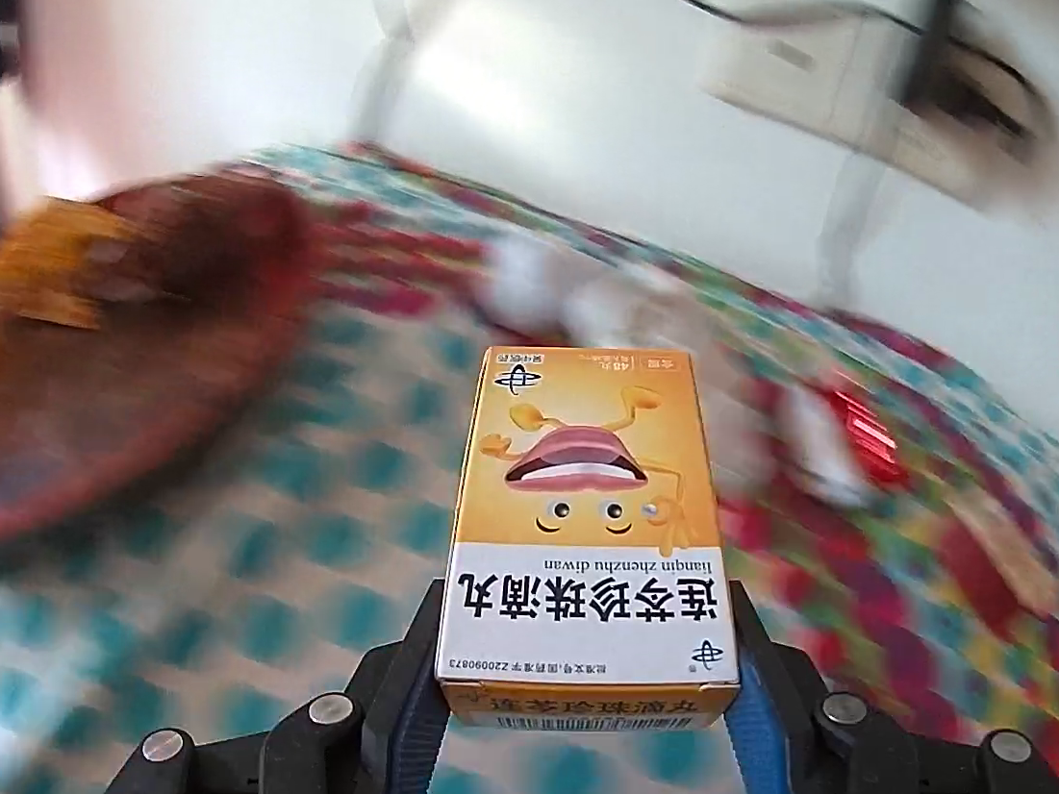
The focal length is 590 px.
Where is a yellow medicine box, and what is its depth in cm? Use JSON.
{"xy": [584, 601], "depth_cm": 9.9}
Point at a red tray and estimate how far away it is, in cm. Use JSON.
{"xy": [82, 414], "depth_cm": 21.6}
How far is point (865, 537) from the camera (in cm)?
24.2
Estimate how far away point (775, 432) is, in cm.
28.2
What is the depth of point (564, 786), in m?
0.156
